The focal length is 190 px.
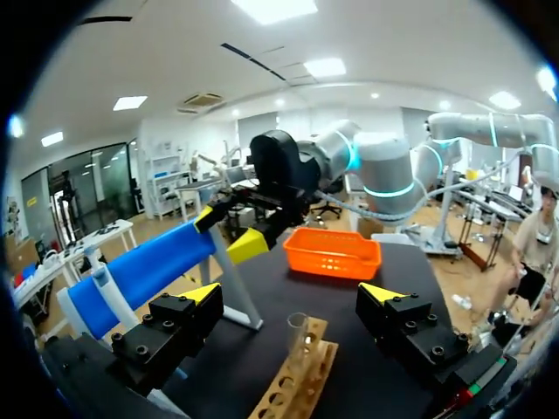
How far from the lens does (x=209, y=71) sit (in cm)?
196.4

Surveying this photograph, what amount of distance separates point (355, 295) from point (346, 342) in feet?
0.509

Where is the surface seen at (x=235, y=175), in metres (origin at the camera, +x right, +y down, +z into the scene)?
(-0.686, -0.560, 2.293)

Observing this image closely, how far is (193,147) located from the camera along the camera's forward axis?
4.473 metres

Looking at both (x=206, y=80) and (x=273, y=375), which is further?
(x=206, y=80)

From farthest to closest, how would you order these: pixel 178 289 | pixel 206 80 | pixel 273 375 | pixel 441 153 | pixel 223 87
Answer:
pixel 223 87 > pixel 206 80 > pixel 178 289 > pixel 441 153 > pixel 273 375

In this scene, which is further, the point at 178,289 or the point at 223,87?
the point at 223,87

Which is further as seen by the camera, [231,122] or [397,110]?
[231,122]

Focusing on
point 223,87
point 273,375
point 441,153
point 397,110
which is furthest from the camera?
point 397,110

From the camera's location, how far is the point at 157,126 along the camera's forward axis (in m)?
3.327

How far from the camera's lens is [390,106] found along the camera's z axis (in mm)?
3820

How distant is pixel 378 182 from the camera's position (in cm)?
28.5

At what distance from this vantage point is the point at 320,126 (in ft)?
15.572

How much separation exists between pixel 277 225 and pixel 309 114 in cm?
548.2

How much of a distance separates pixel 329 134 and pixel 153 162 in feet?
15.529

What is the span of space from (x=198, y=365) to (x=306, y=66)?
3353mm

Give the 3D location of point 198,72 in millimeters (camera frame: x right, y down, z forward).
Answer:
(-1350, -2203, 1887)

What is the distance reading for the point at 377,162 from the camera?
0.263 m

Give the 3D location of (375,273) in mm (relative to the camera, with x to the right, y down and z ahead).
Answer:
(273, 175, 520)

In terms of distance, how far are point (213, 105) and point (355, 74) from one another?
3.401 meters

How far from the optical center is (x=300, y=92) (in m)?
3.364

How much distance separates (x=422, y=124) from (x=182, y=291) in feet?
20.362

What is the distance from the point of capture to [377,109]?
4019 millimetres
